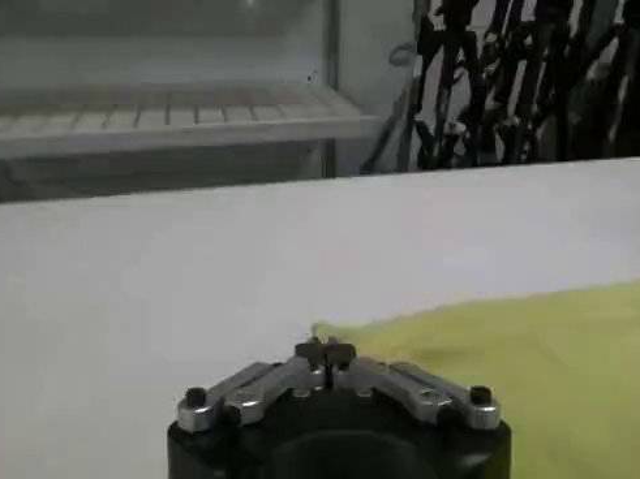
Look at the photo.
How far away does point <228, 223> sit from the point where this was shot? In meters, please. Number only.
0.352
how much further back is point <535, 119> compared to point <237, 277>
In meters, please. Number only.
0.980
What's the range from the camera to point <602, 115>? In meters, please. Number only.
1.218
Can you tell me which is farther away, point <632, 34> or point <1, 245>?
point <632, 34>
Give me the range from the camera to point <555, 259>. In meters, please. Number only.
0.326
